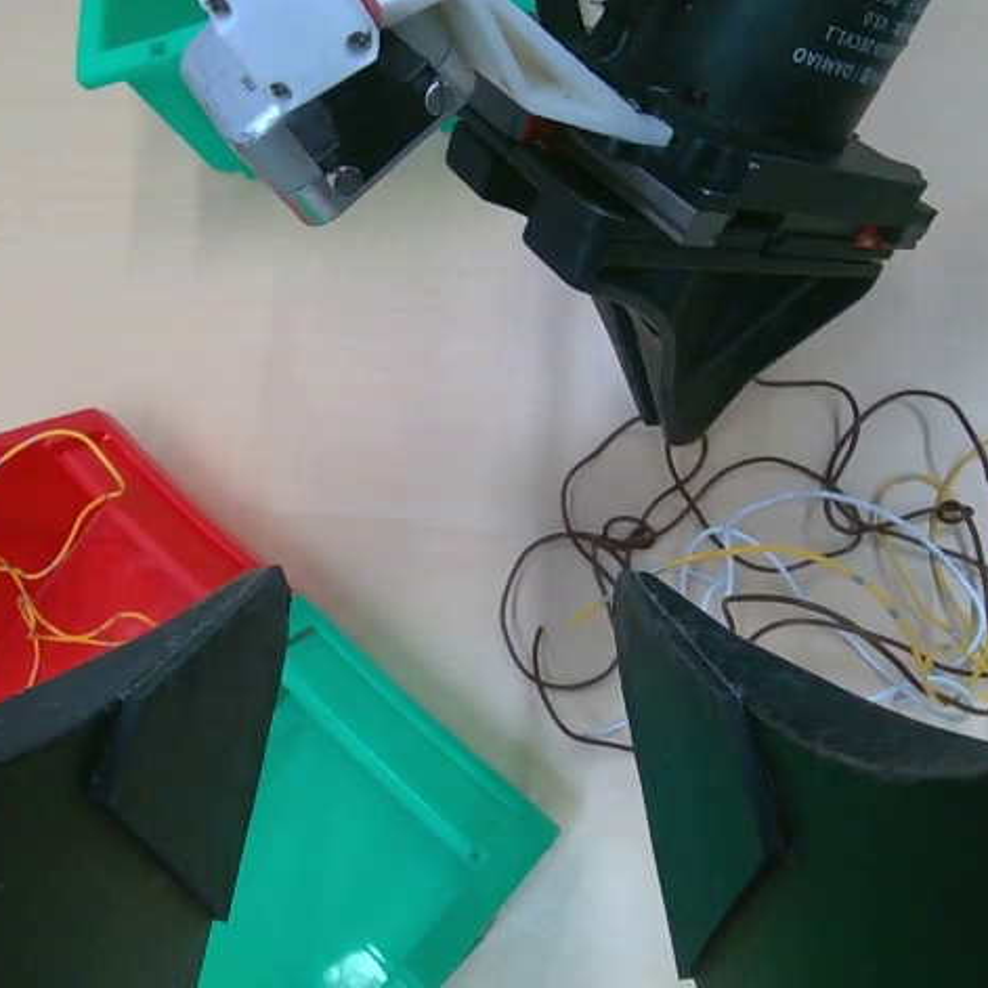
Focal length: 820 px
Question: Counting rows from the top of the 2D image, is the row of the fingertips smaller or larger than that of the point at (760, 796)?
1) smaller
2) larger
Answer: 1

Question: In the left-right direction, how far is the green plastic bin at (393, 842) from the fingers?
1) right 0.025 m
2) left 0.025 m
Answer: 2

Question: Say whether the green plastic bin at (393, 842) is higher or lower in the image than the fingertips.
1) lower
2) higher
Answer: 1

